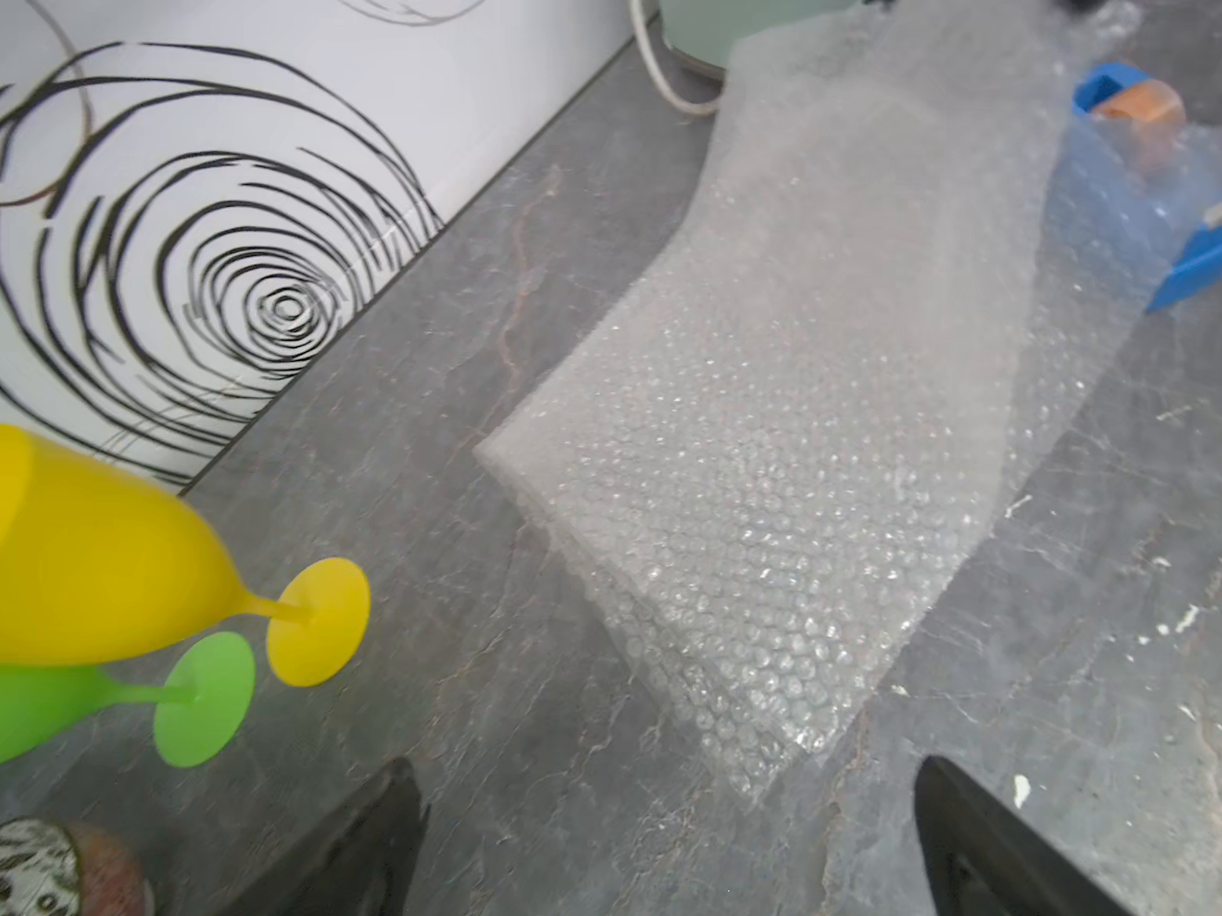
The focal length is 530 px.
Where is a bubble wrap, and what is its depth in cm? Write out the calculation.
Position in the image: (772, 452)
Edges: (681, 229), (1033, 465)
Apparent size = sqrt((1033 - 681)**2 + (465 - 229)**2) = 424 px
Physical size ~ 25.5 cm
Distance from the camera = focal length * physical size / apparent size = 530 * 25.5 / 424 = 31.9 cm
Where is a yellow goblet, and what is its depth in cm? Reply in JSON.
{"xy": [71, 570], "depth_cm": 19.2}
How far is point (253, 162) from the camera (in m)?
0.376
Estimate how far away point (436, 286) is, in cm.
41.9
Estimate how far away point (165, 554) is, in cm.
22.4
